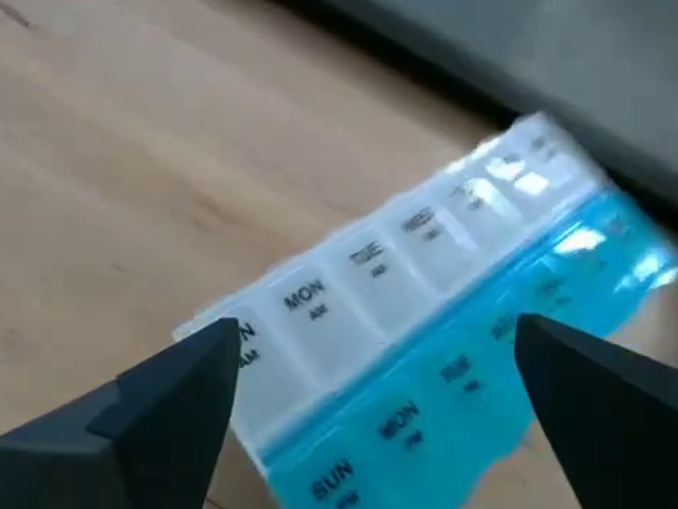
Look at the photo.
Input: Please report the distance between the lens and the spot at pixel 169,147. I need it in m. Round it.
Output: around 0.20 m
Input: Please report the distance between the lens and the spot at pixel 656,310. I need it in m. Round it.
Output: around 0.23 m
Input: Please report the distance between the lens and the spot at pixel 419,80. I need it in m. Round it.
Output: around 0.26 m
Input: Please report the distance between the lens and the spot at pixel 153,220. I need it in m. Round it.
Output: around 0.19 m
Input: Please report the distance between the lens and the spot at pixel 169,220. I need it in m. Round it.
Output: around 0.19 m
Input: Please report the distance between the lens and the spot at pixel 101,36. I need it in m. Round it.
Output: around 0.22 m
